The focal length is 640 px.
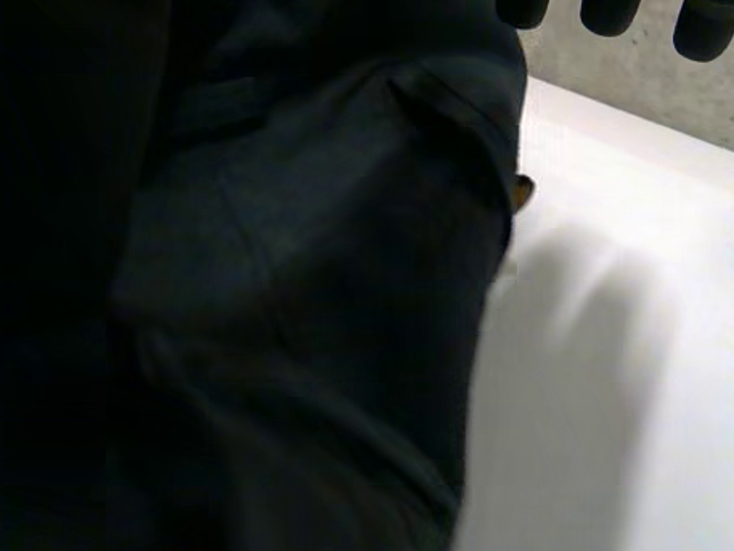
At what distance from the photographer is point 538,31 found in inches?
22.27

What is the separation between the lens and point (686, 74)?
509 millimetres

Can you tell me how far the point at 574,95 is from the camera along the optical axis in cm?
55.3

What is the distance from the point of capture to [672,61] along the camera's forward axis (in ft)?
1.681

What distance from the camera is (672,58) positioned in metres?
0.511
